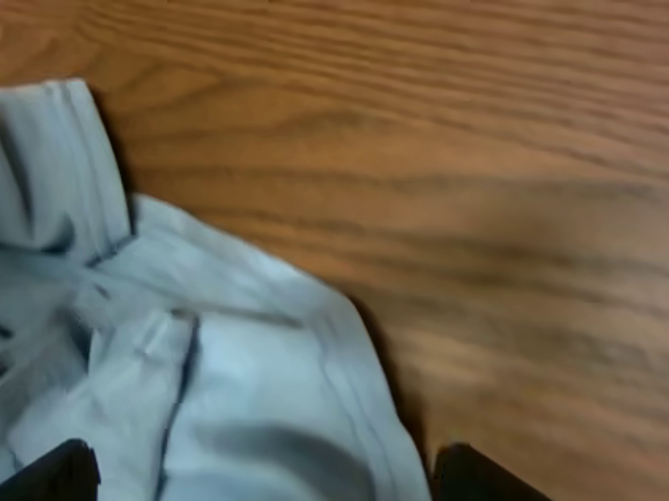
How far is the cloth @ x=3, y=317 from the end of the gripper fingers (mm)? I'd put it at 144 mm.
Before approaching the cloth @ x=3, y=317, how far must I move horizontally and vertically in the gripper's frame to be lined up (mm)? Move the gripper 101 mm left and 23 mm down.
